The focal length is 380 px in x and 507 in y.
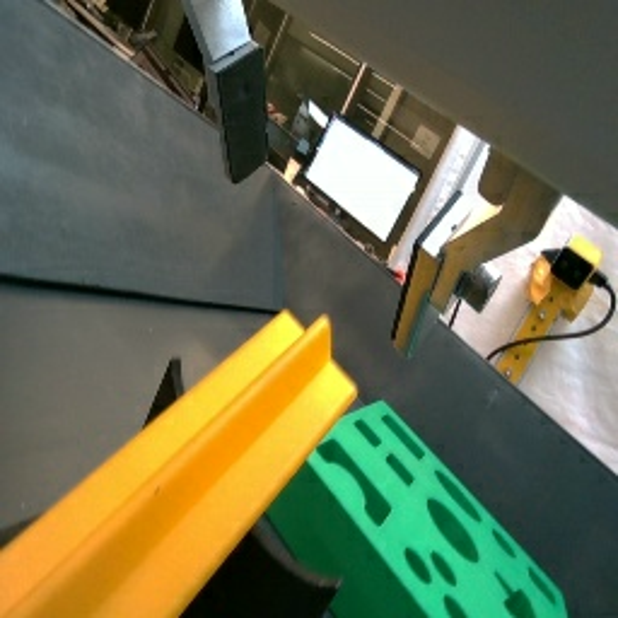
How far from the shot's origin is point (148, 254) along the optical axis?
1.346ft

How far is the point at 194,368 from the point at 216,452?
0.23 m

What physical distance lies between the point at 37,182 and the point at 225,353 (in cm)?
21.4

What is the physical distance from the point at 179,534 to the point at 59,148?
31.5 centimetres

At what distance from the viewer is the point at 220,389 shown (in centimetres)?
17.5

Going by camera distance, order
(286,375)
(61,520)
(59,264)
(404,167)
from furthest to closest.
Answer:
1. (404,167)
2. (59,264)
3. (286,375)
4. (61,520)

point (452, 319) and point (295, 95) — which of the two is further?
point (295, 95)

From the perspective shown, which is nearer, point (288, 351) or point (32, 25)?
point (288, 351)

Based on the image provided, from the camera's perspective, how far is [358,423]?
38.5 cm

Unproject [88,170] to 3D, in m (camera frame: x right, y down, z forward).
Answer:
(-0.206, -0.101, 0.361)

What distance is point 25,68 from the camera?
1.063 feet

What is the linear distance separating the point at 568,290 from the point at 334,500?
48.0 cm

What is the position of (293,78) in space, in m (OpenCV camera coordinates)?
(-0.099, -2.007, 4.351)

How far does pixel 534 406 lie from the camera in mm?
509

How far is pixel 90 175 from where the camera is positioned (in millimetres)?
362

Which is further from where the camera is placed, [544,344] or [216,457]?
[544,344]

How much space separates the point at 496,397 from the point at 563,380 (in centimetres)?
15.3

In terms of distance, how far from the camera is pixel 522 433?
19.95 inches

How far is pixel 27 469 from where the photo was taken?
7.84 inches

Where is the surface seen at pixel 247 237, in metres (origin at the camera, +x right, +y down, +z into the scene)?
(-0.085, -0.084, 0.591)

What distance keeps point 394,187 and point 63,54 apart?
7.107 feet

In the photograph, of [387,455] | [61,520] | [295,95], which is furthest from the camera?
[295,95]

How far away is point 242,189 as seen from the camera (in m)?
0.60
